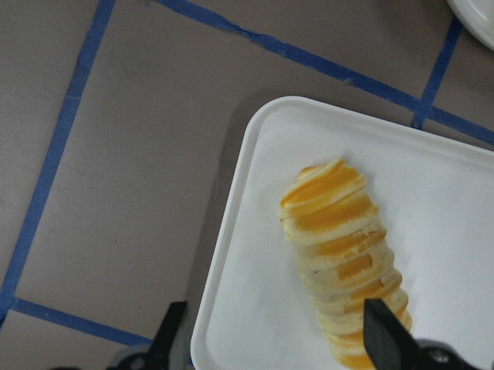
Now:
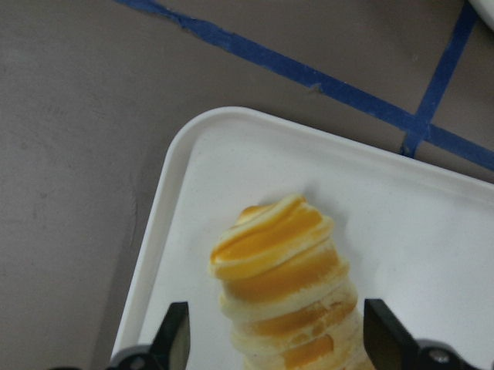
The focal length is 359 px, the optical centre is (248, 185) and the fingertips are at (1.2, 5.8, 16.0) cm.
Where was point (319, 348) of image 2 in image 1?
[362, 264]
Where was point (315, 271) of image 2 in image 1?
[357, 209]
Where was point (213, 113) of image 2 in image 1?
[276, 102]
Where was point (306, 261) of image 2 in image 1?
[350, 202]
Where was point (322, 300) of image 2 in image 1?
[362, 229]
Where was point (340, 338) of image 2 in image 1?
[376, 257]
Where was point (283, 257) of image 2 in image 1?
[335, 198]
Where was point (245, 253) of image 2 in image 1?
[308, 196]
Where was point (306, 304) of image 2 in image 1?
[352, 231]
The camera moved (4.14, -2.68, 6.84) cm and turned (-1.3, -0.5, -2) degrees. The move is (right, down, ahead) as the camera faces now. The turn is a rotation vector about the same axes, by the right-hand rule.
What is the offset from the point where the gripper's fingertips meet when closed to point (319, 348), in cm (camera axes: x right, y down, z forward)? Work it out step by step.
In image 1: (362, 264)
Lens distortion: small
With the camera's turn undone = (362, 264) rotated by (1.3, 0.5, 2) degrees = (362, 260)
Shift in y = 260 − 348 = -88 px
Pixels from centre = 260 − 185 = 75 px
Depth = (focal length × move down − pixels from centre × move ahead) / shift = (359 × (-2.68) − 75 × 6.84) / (-88) = (-962.12 − 513) / (-88) = -1475.12 / (-88) = 16.8 cm
Right of the camera = (x − centre x) × depth / focal length = (319 − 248) × 16.8 / 359 = 3.3 cm
Down from the camera = (y − centre y) × depth / focal length = (348 − 185) × 16.8 / 359 = 7.6 cm
Offset = (right, down, depth) − fingertips = (3.3, 7.6, 16.8) − (1.2, 5.8, 16.0) = (2.1, 1.8, 0.8) cm
Between the fingers? no
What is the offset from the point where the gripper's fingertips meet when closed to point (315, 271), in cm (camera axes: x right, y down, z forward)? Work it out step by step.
In image 1: (357, 209)
Lens distortion: small
With the camera's turn undone = (357, 209) rotated by (1.3, 0.5, 2) degrees = (360, 205)
Shift in y = 205 − 271 = -66 px
Pixels from centre = 205 − 185 = 20 px
Depth = (focal length × move down − pixels from centre × move ahead) / shift = (359 × (-2.68) − 20 × 6.84) / (-66) = (-962.12 − 136.8) / (-66) = -1098.92 / (-66) = 16.7 cm
Right of the camera = (x − centre x) × depth / focal length = (315 − 248) × 16.7 / 359 = 3.1 cm
Down from the camera = (y − centre y) × depth / focal length = (271 − 185) × 16.7 / 359 = 4.0 cm
Offset = (right, down, depth) − fingertips = (3.1, 4.0, 16.7) − (1.2, 5.8, 16.0) = (1.9, -1.8, 0.7) cm
Between the fingers? maybe
